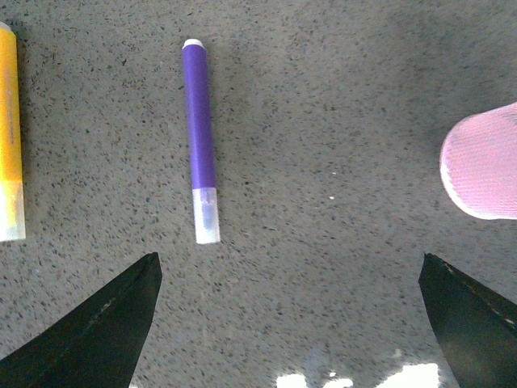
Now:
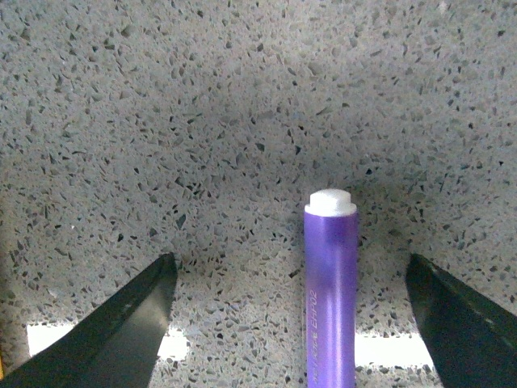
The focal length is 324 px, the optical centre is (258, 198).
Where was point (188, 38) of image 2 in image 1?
out of view
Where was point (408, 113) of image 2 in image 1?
[227, 14]
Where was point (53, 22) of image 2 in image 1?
out of view
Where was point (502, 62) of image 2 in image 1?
out of view
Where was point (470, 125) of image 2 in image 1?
[254, 20]
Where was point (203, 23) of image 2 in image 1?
out of view
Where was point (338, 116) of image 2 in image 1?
[197, 14]
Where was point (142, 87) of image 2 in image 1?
out of view
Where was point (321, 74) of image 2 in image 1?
out of view
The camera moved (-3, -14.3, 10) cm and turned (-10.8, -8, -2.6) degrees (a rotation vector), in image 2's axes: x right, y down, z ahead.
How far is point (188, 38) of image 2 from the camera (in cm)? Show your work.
In image 1: out of view, so can't triangulate
Depth ~ 9.5 cm
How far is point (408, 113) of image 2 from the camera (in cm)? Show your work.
In image 1: (227, 14)
Lens distortion: small
With the camera's turn undone = (227, 14) rotated by (10.8, 8, 2.6) degrees = (282, -78)
Shift in y = -78 - 113 = -191 px
Pixels from centre = -78 - 198 = -276 px
Depth = (focal length * move down - pixels from centre * move ahead) / shift = (324 * (-14.3) - (-276) * 10) / (-191) = (-4633.2 - (-2760)) / (-191) = -1873.2 / (-191) = 9.8 cm
